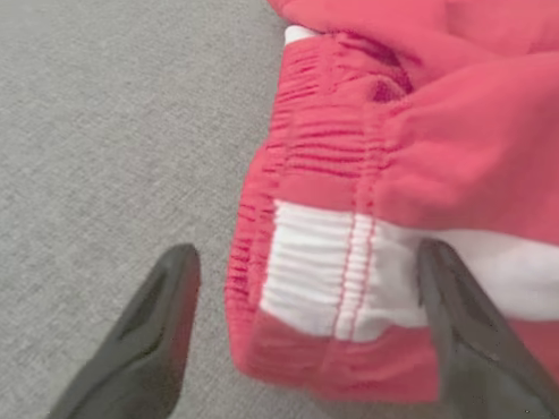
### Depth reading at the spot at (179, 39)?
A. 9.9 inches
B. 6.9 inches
A

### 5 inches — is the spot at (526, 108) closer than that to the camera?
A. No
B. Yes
B

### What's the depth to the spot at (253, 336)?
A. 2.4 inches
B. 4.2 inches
B

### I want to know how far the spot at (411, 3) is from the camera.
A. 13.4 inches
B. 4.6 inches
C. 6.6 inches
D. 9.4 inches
C

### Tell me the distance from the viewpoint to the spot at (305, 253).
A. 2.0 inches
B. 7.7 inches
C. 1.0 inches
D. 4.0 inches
D

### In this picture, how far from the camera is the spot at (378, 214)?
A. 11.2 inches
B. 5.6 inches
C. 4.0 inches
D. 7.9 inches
C

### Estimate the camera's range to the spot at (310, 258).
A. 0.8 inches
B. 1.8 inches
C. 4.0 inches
C

